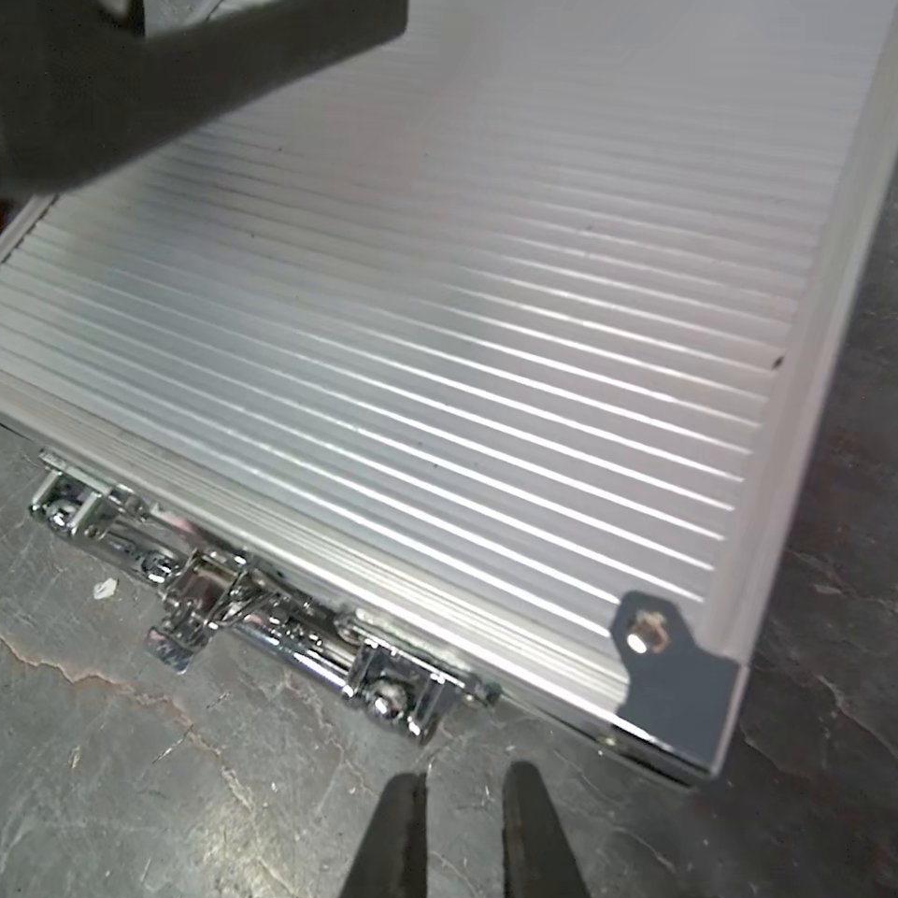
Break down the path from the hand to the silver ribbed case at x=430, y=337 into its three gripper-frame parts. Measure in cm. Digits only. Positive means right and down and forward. -0.6, -5.2, +6.4
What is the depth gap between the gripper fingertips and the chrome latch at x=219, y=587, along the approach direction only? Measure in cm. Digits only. 7.0
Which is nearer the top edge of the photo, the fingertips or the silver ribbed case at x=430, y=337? the silver ribbed case at x=430, y=337
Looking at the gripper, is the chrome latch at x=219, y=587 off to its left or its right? left
